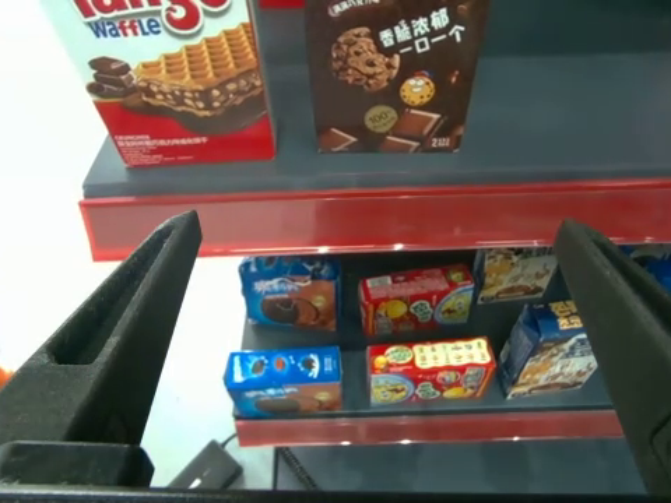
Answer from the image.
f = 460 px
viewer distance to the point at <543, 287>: 0.598 metres
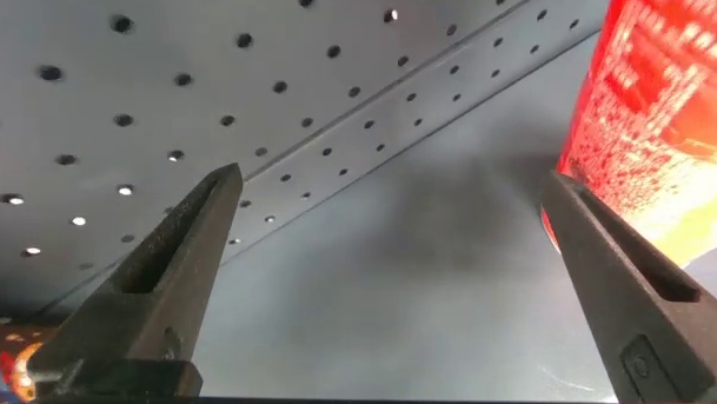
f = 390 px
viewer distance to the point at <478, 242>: 0.190 metres
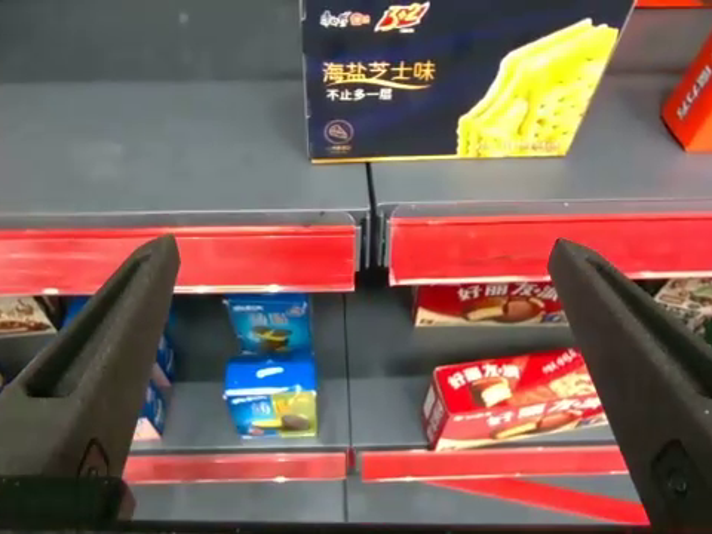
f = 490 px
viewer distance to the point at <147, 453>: 0.574 metres
